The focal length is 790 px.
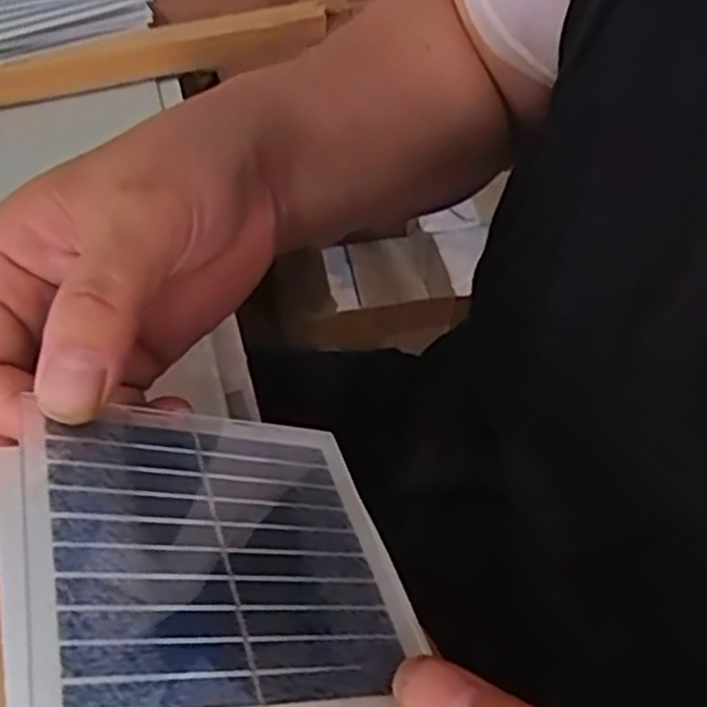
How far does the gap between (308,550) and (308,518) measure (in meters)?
0.012

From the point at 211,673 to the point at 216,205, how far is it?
0.125m

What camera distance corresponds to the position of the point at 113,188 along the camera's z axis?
0.209 metres

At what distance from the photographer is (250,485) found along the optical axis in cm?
20.4

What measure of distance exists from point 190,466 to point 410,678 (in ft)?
0.244

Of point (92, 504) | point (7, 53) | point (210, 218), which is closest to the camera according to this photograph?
point (92, 504)

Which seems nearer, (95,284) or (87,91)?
(95,284)

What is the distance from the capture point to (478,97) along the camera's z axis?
1.167 ft

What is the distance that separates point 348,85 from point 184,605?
21.8 cm

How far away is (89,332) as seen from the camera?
190 mm

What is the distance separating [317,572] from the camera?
0.191m

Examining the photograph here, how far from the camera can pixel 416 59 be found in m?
0.336

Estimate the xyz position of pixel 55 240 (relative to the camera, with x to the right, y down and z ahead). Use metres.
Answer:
(-0.081, -0.031, 0.213)

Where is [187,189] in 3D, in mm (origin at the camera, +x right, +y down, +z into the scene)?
(-45, -45, 215)

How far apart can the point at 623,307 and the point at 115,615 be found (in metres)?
0.147

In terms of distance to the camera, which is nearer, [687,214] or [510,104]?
[687,214]

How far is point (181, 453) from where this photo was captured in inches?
7.92

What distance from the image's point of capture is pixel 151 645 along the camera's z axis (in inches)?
6.12

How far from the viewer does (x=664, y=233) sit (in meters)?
0.200

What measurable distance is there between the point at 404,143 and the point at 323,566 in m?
0.191

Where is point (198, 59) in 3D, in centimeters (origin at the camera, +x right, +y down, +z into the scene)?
(-9.1, -17.1, 46.3)

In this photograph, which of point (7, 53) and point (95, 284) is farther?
point (7, 53)

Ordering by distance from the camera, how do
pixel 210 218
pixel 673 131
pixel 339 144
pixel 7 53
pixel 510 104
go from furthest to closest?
pixel 7 53
pixel 510 104
pixel 339 144
pixel 210 218
pixel 673 131
